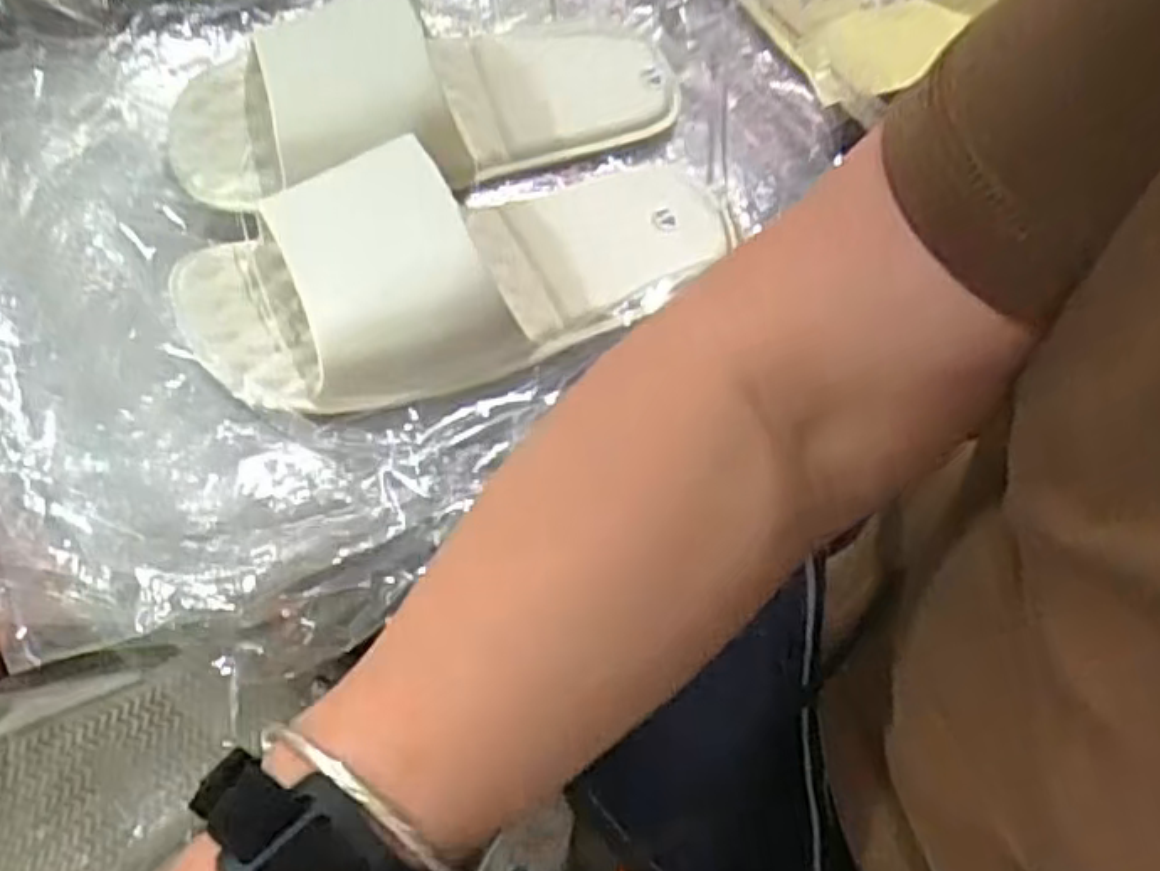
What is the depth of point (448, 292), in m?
0.37
